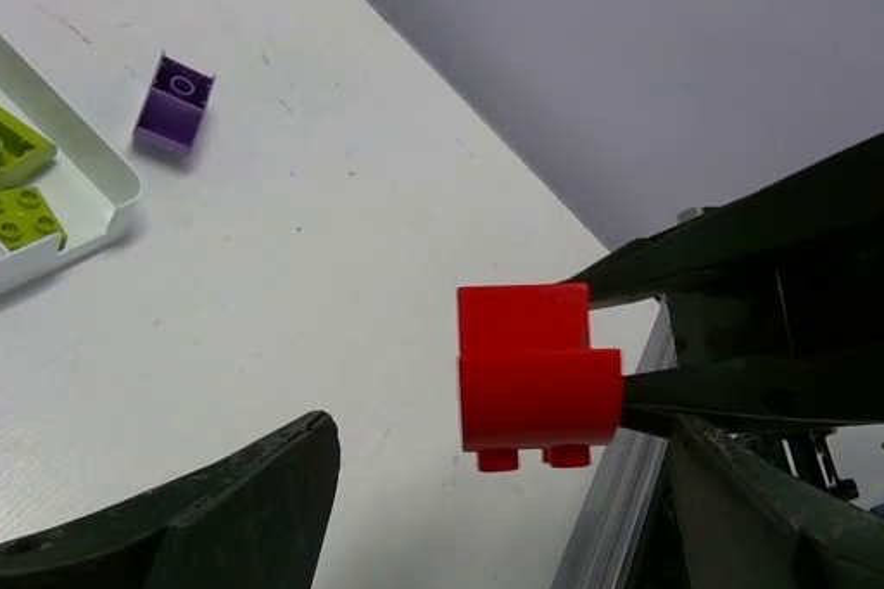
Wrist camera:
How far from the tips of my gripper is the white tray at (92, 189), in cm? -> 35.4 centimeters
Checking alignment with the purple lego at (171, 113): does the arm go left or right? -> Left
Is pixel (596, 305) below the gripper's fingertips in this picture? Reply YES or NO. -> NO
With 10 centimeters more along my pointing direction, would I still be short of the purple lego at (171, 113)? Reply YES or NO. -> YES
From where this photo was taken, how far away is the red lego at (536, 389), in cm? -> 13.8 centimeters
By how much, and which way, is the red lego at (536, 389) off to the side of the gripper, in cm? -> Right: 0.7 centimeters
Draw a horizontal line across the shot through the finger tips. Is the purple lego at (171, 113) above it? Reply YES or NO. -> YES
